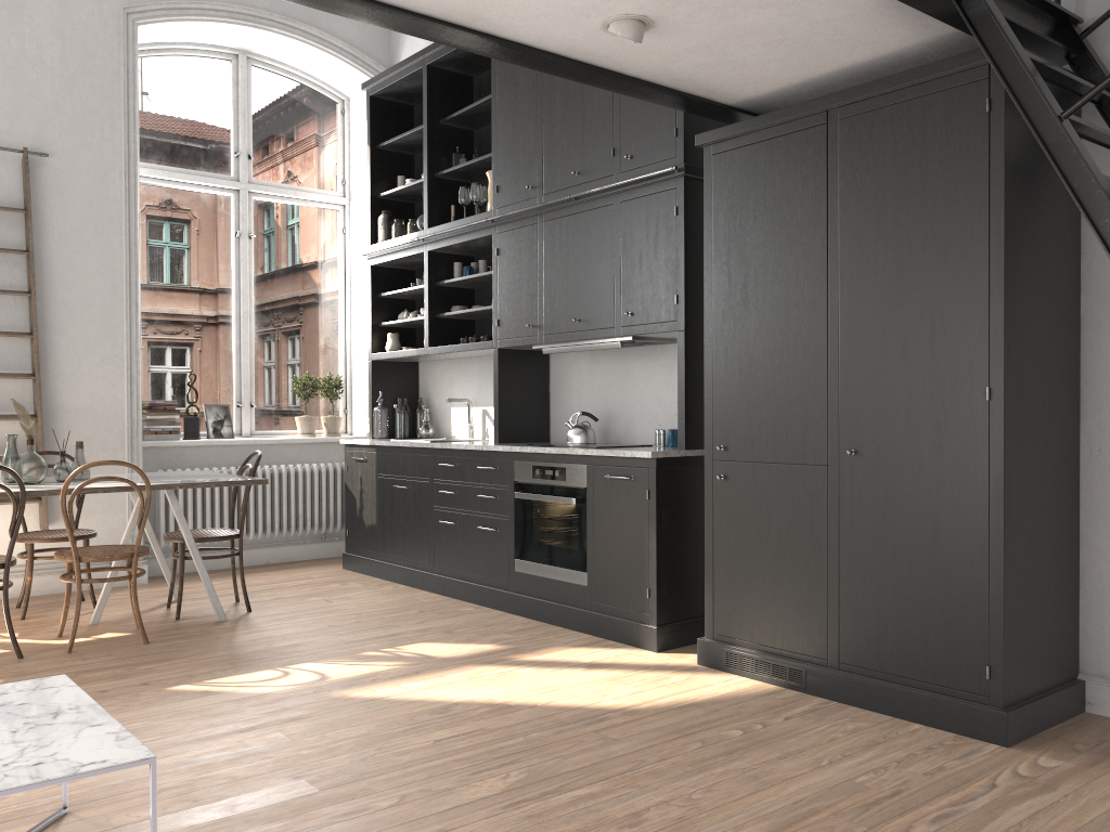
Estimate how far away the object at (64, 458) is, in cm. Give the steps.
Endpoints: (54, 429), (62, 482)
Real size ≈ 28.8 cm
Apparent size = √((62 − 54)² + (482 − 429)²) = 54 px
Focal length ≈ 960 px
Depth = focal length × real size ÷ apparent size = 960 × 28.8 ÷ 54 = 512.0 cm
